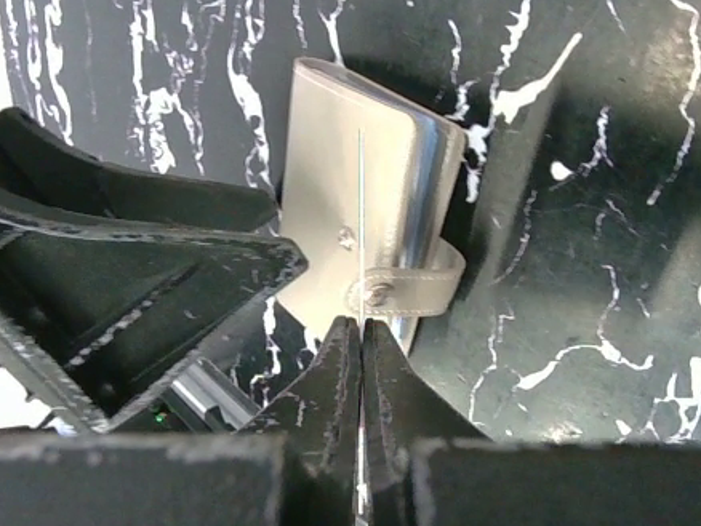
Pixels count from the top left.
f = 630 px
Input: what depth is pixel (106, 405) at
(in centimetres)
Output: 19.2
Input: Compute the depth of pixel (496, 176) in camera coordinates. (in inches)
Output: 8.0
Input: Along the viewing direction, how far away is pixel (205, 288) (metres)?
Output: 0.204
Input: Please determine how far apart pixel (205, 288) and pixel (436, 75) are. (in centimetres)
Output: 10.4
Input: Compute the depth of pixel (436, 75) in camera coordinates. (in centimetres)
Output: 20.9
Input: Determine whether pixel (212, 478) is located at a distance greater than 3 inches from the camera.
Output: no
